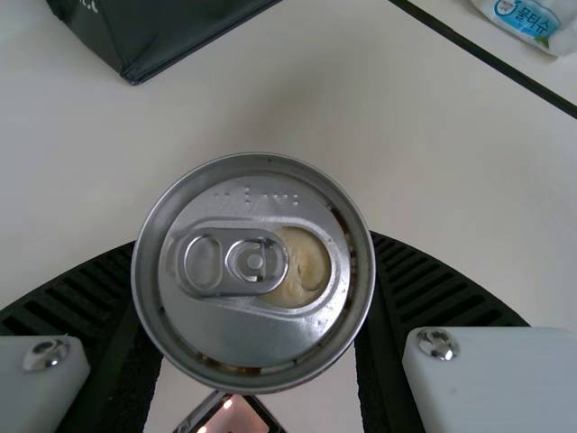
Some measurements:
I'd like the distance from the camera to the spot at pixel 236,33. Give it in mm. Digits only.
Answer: 359
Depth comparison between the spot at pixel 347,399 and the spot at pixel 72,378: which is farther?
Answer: spot at pixel 347,399
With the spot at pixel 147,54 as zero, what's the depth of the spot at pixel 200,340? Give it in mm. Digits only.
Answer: -229
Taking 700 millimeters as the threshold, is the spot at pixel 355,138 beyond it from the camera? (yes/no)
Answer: no
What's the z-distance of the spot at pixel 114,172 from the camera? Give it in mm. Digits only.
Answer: 284
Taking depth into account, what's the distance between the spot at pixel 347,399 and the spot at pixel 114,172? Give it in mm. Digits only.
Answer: 243
